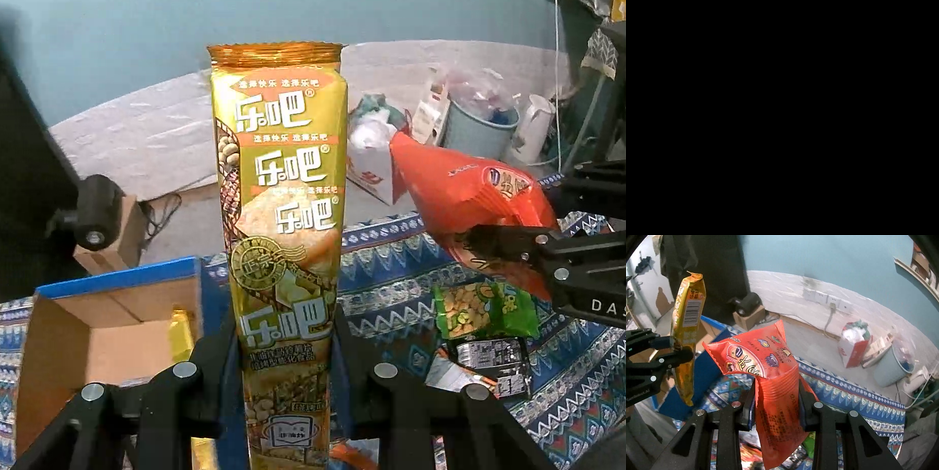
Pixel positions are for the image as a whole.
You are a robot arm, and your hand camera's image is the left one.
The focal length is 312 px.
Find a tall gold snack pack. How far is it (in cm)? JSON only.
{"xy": [283, 244], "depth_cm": 9.1}
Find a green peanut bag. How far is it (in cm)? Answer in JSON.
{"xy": [483, 310], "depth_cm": 27.9}
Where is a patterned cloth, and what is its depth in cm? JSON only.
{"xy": [391, 264], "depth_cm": 36.6}
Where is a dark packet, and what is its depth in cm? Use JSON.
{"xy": [492, 355], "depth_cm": 26.2}
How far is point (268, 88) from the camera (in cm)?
8.4
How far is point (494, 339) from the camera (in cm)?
27.3
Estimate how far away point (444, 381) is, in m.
0.229
